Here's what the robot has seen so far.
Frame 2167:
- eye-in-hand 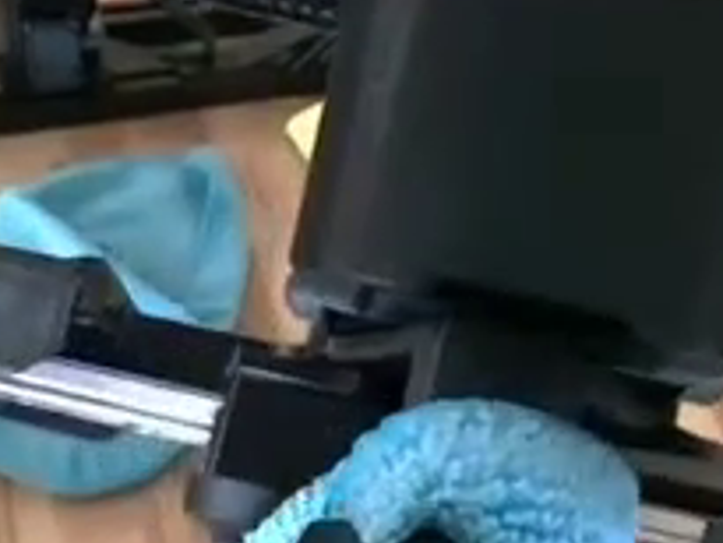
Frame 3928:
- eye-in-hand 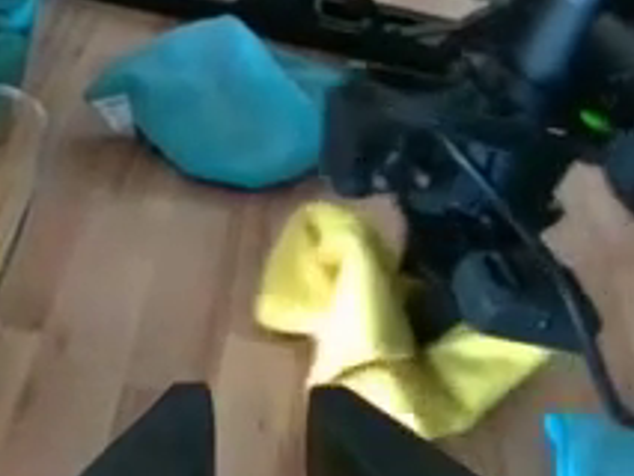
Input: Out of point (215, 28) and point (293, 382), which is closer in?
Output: point (293, 382)
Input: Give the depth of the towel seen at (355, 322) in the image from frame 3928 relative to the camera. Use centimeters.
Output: 44.1 cm
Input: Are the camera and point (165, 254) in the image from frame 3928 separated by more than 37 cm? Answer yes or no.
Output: yes
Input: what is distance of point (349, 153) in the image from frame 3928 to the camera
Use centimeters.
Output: 41.9 cm
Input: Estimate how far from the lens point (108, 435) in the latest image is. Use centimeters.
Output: 41.5 cm
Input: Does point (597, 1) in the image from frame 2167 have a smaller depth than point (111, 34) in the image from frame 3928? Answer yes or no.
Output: yes
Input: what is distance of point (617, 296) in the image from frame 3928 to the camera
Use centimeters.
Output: 60.2 cm
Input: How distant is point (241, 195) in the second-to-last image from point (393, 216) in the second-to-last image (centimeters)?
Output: 44.4 cm
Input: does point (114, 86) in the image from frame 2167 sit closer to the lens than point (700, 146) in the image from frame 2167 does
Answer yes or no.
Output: no
